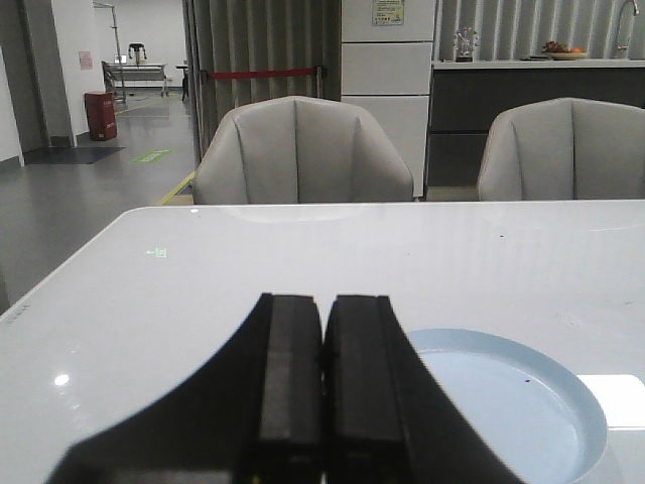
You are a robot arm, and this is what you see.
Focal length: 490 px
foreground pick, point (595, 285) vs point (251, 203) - point (595, 285)
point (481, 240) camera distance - 0.736 m
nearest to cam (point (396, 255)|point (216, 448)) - point (216, 448)
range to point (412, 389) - 0.080 m
